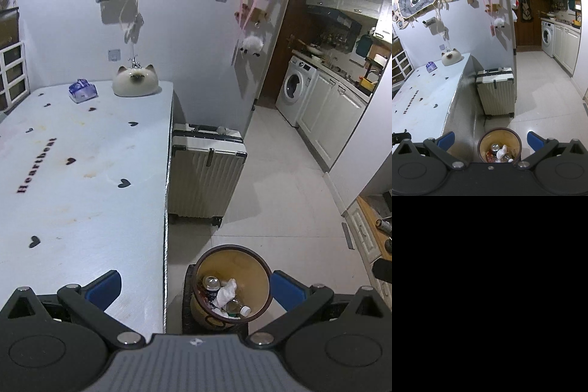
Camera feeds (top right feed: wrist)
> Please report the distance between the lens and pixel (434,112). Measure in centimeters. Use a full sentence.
Pixel (434,112) sits 50.2 centimeters from the camera.
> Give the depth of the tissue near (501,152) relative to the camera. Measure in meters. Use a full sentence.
The estimated depth of the tissue near (501,152) from the camera is 0.618 meters.
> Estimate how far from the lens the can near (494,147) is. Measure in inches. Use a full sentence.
The can near (494,147) lies at roughly 27.0 inches from the camera.
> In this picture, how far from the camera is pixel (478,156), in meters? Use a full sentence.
Looking through the camera, pixel (478,156) is about 0.791 meters away.
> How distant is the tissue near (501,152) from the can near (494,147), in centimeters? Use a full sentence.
The segment joining the can near (494,147) and the tissue near (501,152) has a length of 7.8 centimeters.
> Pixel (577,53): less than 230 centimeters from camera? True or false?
true
